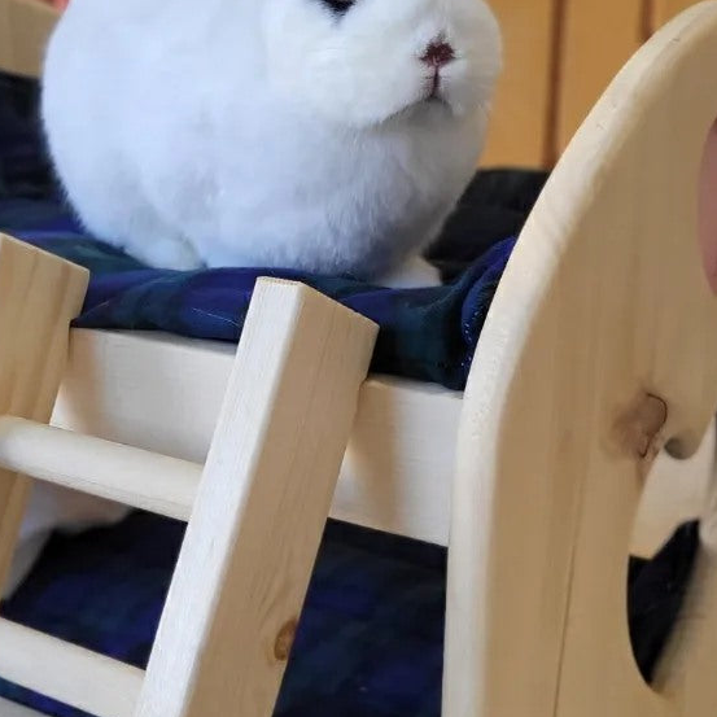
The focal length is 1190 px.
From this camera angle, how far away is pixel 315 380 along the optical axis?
0.66m

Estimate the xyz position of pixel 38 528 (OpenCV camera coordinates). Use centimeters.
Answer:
(-28, 15, 104)

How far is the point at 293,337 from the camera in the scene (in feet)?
2.10

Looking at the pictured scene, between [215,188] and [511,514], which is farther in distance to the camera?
[215,188]

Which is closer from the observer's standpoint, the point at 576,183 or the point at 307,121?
the point at 576,183

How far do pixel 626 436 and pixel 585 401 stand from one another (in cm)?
8

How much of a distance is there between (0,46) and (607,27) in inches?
58.4

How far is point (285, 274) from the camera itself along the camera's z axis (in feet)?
2.47

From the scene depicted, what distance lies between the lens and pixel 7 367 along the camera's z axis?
0.75 metres

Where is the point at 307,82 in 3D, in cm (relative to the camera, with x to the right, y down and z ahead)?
(-3, -17, 77)

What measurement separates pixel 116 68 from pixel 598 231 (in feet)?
1.45

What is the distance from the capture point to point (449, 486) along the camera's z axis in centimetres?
66

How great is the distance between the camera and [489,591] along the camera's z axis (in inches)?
24.9

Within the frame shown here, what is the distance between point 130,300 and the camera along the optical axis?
76 centimetres

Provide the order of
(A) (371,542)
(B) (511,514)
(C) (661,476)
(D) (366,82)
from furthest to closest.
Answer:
(C) (661,476), (A) (371,542), (D) (366,82), (B) (511,514)

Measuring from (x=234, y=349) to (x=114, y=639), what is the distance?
1.06 ft

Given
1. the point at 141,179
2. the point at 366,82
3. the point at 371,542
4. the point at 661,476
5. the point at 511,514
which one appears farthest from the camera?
the point at 661,476

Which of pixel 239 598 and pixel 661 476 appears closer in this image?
pixel 239 598

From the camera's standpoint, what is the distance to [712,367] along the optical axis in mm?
847

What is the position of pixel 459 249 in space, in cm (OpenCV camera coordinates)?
(9, -9, 105)

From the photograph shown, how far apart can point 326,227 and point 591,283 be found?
0.22 m

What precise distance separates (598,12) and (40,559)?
1.81 metres

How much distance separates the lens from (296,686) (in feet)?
2.89
